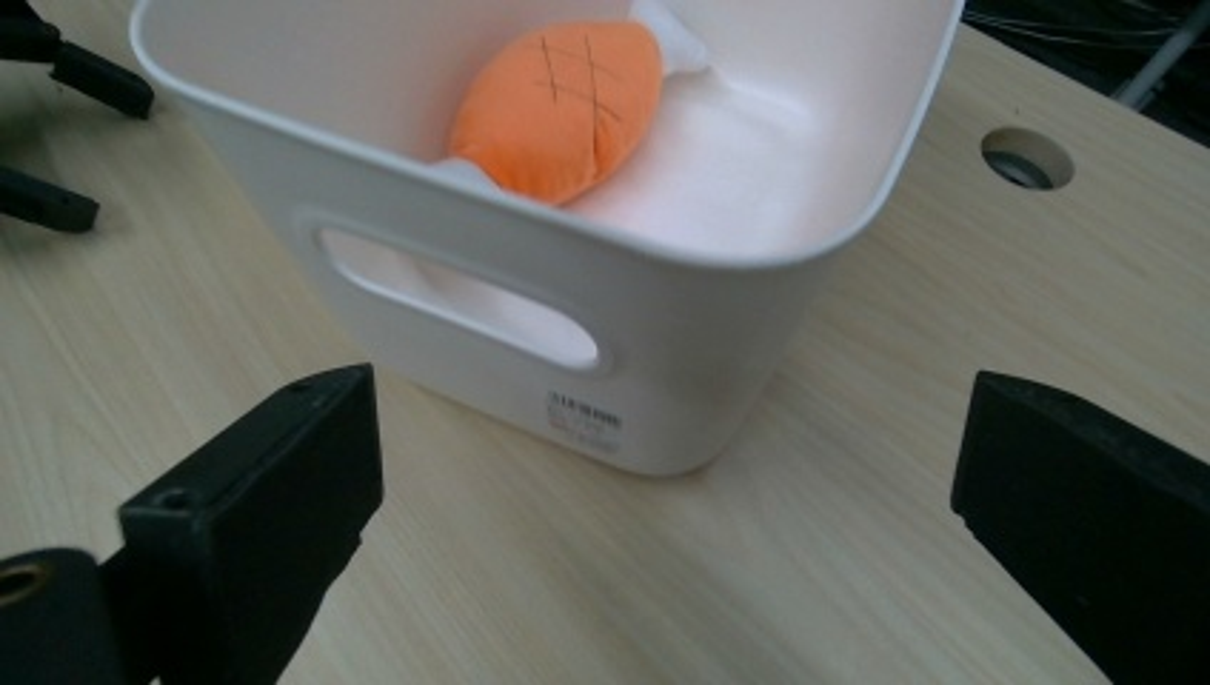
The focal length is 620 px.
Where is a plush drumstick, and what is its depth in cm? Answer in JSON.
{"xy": [557, 112], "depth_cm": 27.2}
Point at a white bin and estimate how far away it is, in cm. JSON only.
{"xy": [597, 315], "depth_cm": 14.3}
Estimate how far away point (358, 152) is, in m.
0.13
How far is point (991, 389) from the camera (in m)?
0.08
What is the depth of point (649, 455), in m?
0.21
